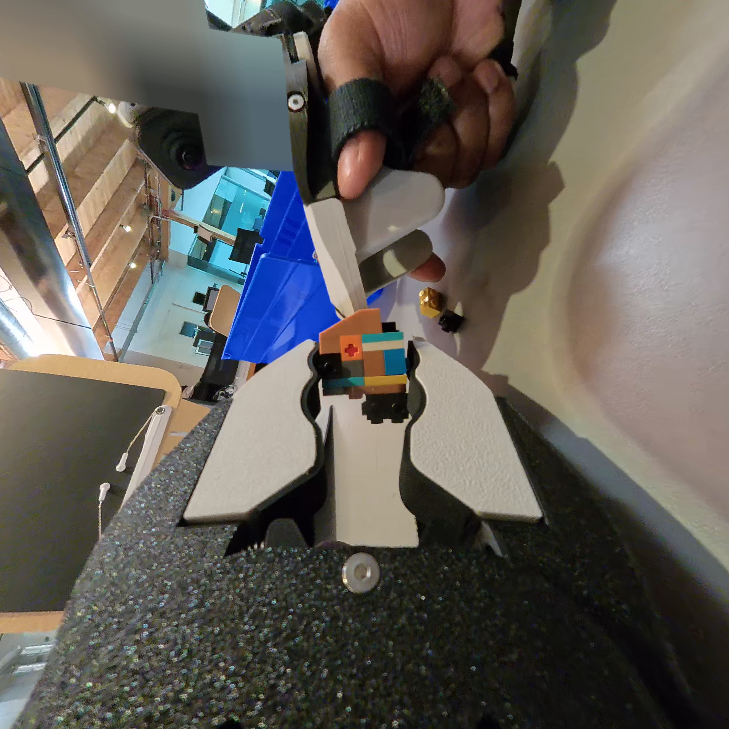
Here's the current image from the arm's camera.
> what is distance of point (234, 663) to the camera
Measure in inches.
1.6 in
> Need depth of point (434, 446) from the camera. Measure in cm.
7.7 cm
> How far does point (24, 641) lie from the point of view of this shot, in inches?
175.2 in
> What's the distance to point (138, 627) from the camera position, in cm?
4.4 cm
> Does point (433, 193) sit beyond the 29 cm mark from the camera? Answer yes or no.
No
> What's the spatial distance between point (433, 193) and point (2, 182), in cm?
340.8 cm
